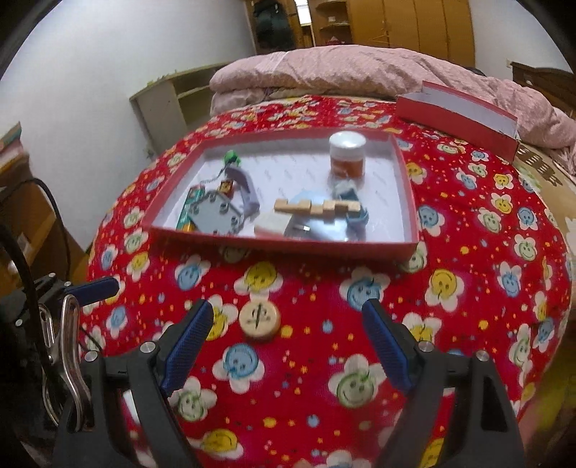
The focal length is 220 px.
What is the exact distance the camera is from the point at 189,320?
90mm

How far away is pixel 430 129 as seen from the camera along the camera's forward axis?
34.0 cm

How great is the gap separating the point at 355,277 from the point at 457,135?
37.8cm

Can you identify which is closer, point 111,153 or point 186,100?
point 111,153

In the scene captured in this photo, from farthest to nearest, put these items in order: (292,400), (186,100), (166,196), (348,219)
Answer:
(186,100) → (166,196) → (348,219) → (292,400)

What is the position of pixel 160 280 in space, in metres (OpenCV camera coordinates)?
(-0.135, 0.041, 0.205)

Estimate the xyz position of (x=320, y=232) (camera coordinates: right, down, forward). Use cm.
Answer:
(2.8, -0.8, 18.9)

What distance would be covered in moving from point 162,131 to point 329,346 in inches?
64.99

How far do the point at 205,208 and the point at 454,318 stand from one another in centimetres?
26.6

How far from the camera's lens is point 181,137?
125.5cm

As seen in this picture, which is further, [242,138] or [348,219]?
[242,138]

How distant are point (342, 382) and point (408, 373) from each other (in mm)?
83

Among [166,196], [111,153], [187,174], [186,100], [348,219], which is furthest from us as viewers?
[186,100]

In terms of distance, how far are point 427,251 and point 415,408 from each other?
161 mm

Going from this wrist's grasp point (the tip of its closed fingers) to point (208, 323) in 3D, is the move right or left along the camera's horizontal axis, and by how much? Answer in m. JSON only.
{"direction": "left", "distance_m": 0.042}

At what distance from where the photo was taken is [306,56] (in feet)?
2.12

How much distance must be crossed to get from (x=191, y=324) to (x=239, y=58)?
3.14 meters

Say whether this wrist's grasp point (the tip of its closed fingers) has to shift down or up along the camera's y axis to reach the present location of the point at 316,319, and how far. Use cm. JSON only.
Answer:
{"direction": "down", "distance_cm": 2.2}

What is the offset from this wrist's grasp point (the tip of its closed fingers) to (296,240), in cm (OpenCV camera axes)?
(0.5, -3.7, 3.7)

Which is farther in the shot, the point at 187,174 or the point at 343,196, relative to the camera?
the point at 187,174

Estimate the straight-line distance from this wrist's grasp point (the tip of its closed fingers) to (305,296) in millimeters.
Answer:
46

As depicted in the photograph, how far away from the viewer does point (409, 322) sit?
0.463 feet

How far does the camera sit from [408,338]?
7.5cm

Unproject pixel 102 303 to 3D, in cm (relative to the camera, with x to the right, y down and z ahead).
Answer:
(-23.5, 7.8, 20.0)

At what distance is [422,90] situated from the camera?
1.322 feet

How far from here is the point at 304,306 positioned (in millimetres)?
167

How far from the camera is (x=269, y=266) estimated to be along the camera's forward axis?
0.633 feet
